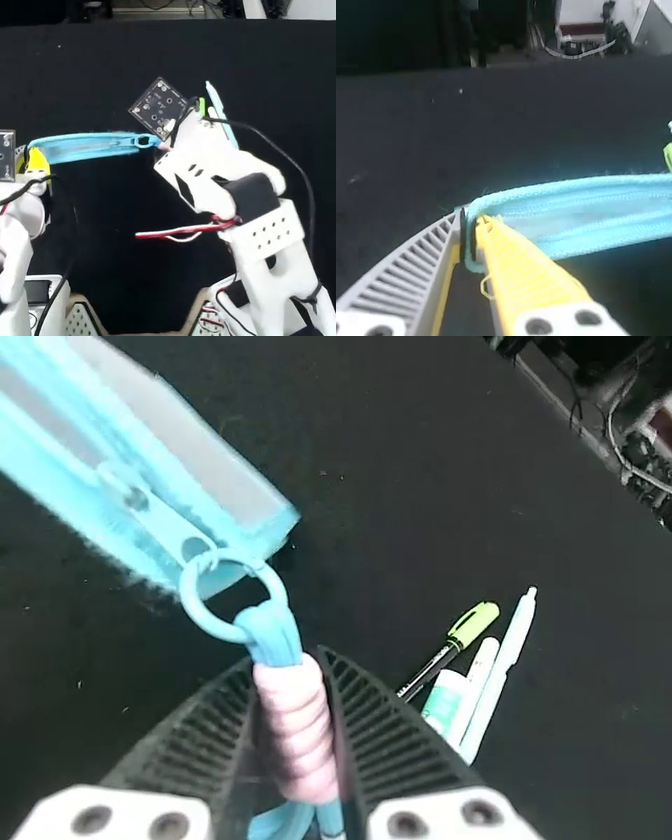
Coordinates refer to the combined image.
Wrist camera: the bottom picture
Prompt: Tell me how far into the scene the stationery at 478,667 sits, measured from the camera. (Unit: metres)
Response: 0.317 m

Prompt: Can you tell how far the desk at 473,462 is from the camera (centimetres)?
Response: 36.5 cm

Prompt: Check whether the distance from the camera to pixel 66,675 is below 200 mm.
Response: no

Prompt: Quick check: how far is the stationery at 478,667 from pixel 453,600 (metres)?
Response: 0.048 m

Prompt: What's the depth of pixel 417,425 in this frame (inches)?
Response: 14.1 in

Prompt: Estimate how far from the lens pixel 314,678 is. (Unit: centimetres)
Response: 11.6 cm

